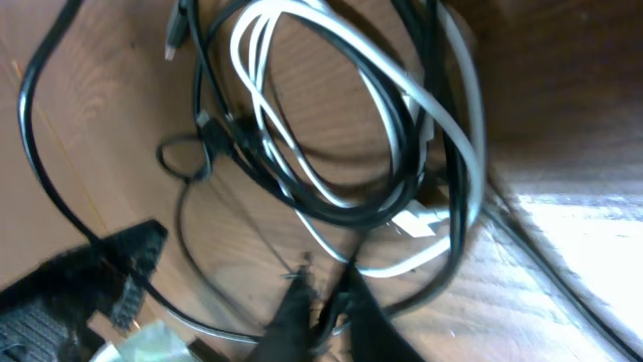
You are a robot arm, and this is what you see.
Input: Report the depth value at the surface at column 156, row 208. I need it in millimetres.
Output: It's roughly 391 millimeters from the lens.
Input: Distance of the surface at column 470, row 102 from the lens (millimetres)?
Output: Roughly 98 millimeters.
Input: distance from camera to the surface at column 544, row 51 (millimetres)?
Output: Roughly 81 millimeters from the viewpoint.
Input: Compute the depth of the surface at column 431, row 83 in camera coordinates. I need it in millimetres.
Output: It's about 99 millimeters away.
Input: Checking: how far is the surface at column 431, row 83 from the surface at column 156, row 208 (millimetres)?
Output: I get 377 millimeters.
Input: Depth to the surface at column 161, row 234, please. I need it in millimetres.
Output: Roughly 206 millimeters from the viewpoint.
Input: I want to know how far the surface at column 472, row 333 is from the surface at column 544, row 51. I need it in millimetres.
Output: 109 millimeters
